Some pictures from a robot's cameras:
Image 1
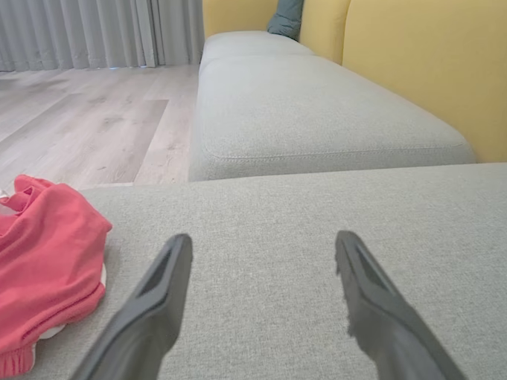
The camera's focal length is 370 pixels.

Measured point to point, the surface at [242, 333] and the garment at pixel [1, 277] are 0.166 meters apart.
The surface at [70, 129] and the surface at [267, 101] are 1.440 meters apart.
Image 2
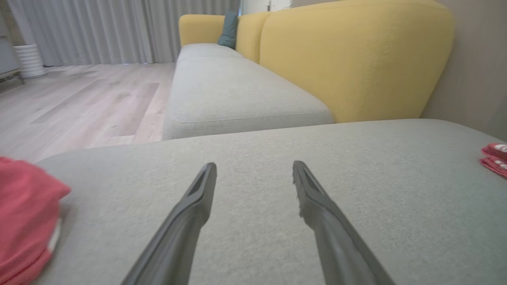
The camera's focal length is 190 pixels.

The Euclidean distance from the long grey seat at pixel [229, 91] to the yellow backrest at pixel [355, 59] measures 0.419 meters.
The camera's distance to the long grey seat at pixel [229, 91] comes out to 0.664 meters.
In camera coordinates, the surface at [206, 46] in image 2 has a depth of 2.045 meters.
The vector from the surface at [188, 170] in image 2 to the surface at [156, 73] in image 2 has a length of 2.769 meters.
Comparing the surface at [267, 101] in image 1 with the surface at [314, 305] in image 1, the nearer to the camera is the surface at [314, 305] in image 1.
